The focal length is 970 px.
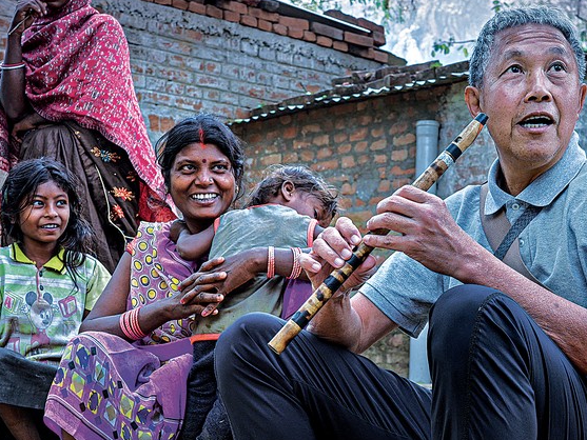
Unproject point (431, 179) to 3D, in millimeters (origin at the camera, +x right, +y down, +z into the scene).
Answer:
(289, -84, 2006)

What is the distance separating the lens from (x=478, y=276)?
1.78 meters

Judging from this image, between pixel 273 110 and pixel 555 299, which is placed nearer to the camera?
pixel 555 299

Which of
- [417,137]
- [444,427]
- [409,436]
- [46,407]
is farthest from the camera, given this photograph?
[417,137]

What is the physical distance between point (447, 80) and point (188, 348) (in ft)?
15.1

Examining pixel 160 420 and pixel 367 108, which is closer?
pixel 160 420

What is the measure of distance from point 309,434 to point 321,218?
166 centimetres

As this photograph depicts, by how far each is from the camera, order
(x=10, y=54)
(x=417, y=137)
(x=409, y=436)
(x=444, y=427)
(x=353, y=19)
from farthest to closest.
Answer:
(x=353, y=19)
(x=417, y=137)
(x=10, y=54)
(x=409, y=436)
(x=444, y=427)

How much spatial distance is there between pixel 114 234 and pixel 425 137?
143 inches

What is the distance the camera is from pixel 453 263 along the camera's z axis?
5.89ft

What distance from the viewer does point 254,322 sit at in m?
1.95

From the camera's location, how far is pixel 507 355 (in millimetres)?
1584

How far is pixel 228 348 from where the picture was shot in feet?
6.29

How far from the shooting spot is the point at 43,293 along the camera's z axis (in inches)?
132

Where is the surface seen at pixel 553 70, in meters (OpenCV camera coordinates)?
(0.56, -0.32, 2.05)

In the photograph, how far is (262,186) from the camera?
11.3 feet

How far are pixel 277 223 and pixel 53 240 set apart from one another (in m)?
0.94

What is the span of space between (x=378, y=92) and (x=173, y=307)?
15.5 feet

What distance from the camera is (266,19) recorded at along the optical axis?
8.58 metres

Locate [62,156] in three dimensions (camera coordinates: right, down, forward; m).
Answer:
(-0.94, -0.26, 4.06)

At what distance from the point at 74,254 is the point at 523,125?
6.43 ft

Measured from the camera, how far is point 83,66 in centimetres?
422

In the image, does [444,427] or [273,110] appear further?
[273,110]
